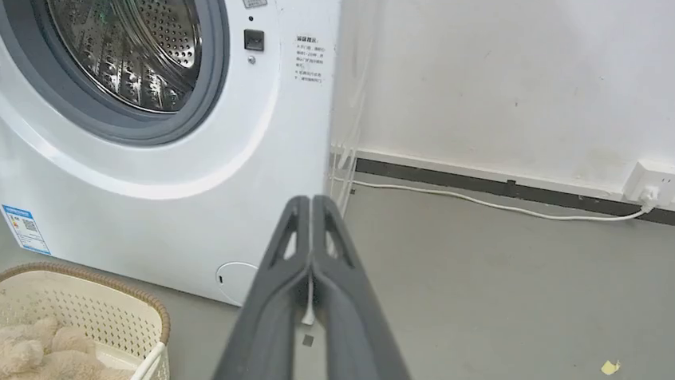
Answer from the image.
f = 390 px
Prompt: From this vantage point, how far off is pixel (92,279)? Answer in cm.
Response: 54.3 cm

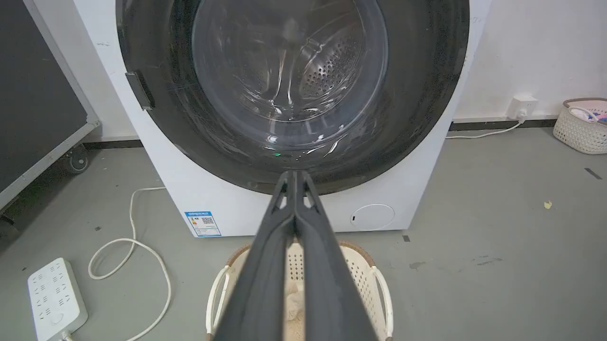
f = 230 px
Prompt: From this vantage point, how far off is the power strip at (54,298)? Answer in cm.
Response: 55.0 cm

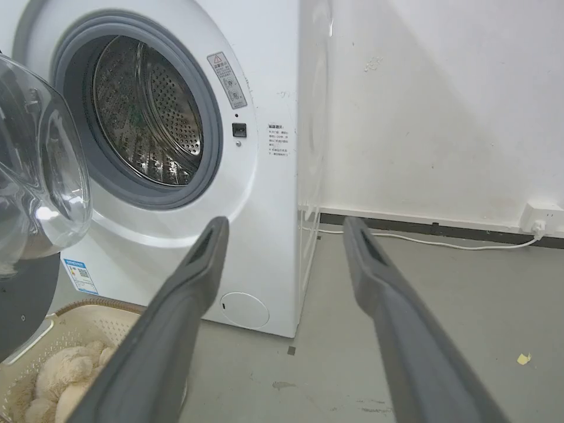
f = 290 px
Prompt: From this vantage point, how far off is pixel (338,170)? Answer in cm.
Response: 97.2 cm

